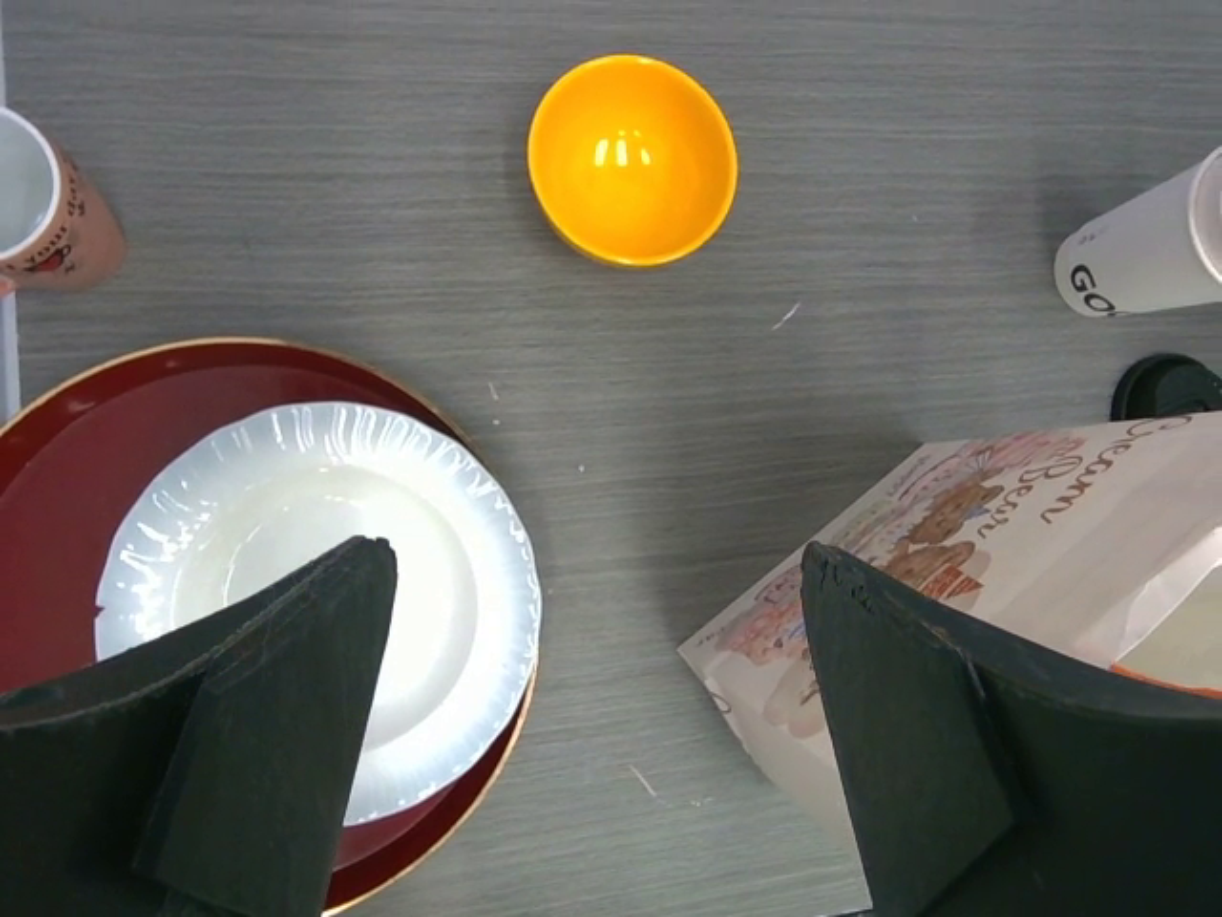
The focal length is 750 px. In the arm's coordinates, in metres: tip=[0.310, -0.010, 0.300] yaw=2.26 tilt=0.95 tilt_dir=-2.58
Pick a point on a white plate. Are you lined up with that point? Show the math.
White plate: pixel (443, 608)
Spot straight below the gripper: (517, 528)
Error right in the picture ~ -0.037 m
Error up in the picture ~ -0.043 m
Picture right, in the arm's axes = (cos(yaw), sin(yaw)) = (cos(2.26), sin(2.26)) = (-0.636, 0.772)
Picture up, in the arm's axes = (-sin(yaw), cos(yaw)) = (-0.772, -0.636)
Move = error right * picture right + error up * picture up = -0.037 * (-0.636, 0.772) + (-0.043) * (-0.772, -0.636) = (0.057, -0.001) m
Target = tip + move = (0.310, -0.010) + (0.057, -0.001) = (0.367, -0.011) m
Distance to move = sqrt(0.057**2 + (-0.001)**2) = 0.057 m
Lined up (within 0.02 m)? 0.057 >= 0.02, so no
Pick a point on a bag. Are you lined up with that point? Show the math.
Bag: pixel (1033, 554)
Spot straight below the gripper: (517, 528)
Error right in the picture ~ 0.171 m
Error up in the picture ~ -0.008 m
Picture right, in the arm's axes = (cos(yaw), sin(yaw)) = (cos(2.26), sin(2.26)) = (-0.636, 0.772)
Picture up, in the arm's axes = (-sin(yaw), cos(yaw)) = (-0.772, -0.636)
Move = error right * picture right + error up * picture up = 0.171 * (-0.636, 0.772) + (-0.008) * (-0.772, -0.636) = (-0.103, 0.137) m
Target = tip + move = (0.310, -0.010) + (-0.103, 0.137) = (0.207, 0.127) m
Distance to move = sqrt((-0.103)**2 + 0.137**2) = 0.171 m
Lined up (within 0.02 m)? 0.171 >= 0.02, so no
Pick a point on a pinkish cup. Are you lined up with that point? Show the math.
Pinkish cup: pixel (48, 201)
Spot straight below the gripper: (517, 528)
Error right in the picture ~ -0.212 m
Error up in the picture ~ 0.147 m
Picture right, in the arm's axes = (cos(yaw), sin(yaw)) = (cos(2.26), sin(2.26)) = (-0.636, 0.772)
Picture up, in the arm's axes = (-sin(yaw), cos(yaw)) = (-0.772, -0.636)
Move = error right * picture right + error up * picture up = -0.212 * (-0.636, 0.772) + 0.147 * (-0.772, -0.636) = (0.021, -0.257) m
Target = tip + move = (0.310, -0.010) + (0.021, -0.257) = (0.331, -0.267) m
Distance to move = sqrt(0.021**2 + (-0.257)**2) = 0.258 m
Lined up (within 0.02 m)? 0.258 >= 0.02, so no
